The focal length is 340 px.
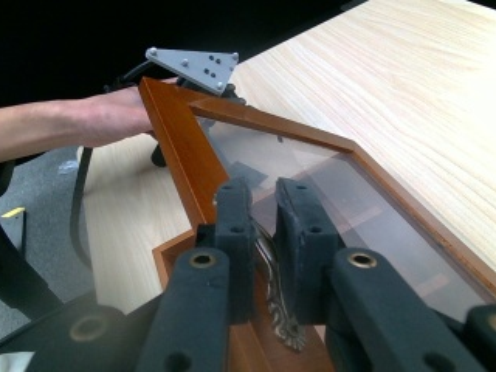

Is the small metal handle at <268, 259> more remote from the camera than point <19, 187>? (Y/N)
N

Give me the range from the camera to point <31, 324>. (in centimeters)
About 49.3cm

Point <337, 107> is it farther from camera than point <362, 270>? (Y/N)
Y

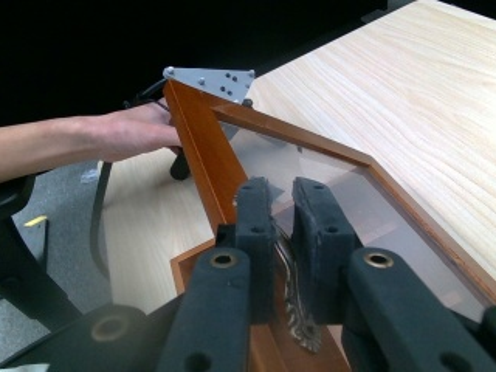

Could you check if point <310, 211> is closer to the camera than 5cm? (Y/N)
N

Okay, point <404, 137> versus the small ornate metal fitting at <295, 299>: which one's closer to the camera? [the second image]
The small ornate metal fitting at <295, 299>

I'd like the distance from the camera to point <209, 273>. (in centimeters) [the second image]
About 6.6cm

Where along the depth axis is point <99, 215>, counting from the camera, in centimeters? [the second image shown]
About 45.3cm

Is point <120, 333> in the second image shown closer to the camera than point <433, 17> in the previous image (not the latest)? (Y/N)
Y

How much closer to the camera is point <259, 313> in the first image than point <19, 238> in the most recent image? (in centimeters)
34.7cm

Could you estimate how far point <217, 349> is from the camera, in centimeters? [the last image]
About 5.0cm

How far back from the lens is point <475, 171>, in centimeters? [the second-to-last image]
About 32.7cm

